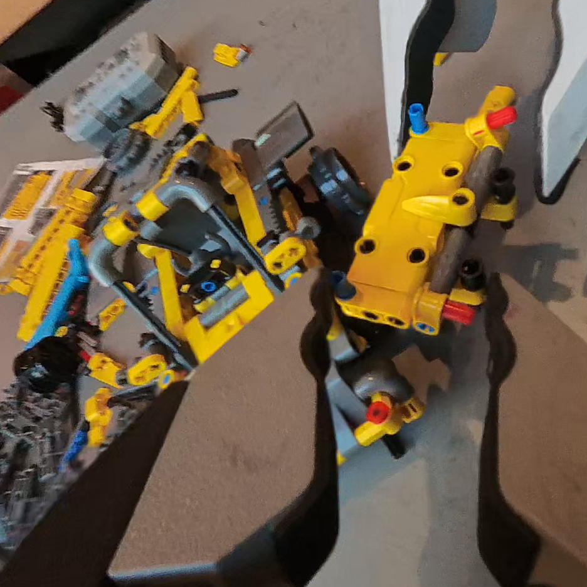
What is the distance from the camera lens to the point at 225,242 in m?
0.215

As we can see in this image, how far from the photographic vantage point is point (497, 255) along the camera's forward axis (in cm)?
19.8

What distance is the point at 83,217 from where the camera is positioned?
436 millimetres

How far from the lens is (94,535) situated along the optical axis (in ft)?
0.238

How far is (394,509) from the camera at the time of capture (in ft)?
0.591

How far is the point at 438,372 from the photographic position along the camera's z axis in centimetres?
19.2

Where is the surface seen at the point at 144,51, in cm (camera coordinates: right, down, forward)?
(-10.7, -18.6, 44.6)

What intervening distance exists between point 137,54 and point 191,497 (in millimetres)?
440

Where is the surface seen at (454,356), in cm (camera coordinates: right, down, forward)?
(6.5, 2.6, 19.1)

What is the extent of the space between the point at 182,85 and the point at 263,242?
29.4 cm

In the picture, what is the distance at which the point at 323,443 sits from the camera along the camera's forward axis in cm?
8.0

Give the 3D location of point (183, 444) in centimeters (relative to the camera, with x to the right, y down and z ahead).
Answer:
(-1.6, 2.4, 8.5)

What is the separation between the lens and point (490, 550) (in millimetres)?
69

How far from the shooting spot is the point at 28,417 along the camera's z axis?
1.162 feet
